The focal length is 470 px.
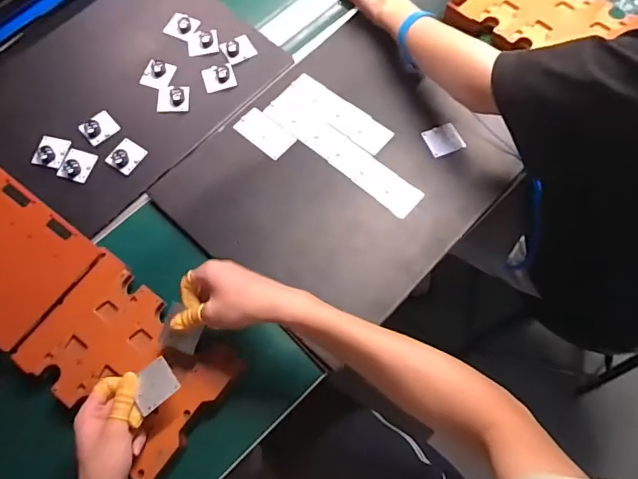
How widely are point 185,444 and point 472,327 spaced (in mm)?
722

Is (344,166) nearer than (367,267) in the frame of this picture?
No

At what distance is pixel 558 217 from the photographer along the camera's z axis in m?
0.735

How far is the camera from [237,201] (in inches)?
25.89

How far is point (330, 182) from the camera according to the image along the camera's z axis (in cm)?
65.0

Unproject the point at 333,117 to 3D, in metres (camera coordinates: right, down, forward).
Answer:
(0.020, -0.177, 0.686)

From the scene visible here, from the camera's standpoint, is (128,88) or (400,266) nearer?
(400,266)

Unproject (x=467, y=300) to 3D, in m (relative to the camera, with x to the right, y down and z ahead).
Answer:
(0.327, 0.135, 1.065)

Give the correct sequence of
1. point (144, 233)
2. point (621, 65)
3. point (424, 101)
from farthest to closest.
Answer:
point (424, 101) → point (144, 233) → point (621, 65)

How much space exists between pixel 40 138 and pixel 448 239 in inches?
23.58

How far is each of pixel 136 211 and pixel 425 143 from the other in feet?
1.373

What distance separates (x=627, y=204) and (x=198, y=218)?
1.940 feet

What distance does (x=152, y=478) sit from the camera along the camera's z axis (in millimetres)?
488

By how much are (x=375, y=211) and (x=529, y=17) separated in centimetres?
39.1

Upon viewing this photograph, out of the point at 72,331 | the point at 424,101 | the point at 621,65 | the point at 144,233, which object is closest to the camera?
the point at 621,65

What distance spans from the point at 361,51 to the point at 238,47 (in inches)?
7.65

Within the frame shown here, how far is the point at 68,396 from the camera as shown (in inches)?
20.45

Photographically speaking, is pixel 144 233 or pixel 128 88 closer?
pixel 144 233

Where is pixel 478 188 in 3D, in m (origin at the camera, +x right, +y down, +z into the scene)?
(0.214, -0.068, 0.650)

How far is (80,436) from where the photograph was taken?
1.477 ft

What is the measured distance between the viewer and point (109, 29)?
0.744 m

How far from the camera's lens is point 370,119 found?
2.250 feet

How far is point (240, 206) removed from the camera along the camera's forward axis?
2.144 feet
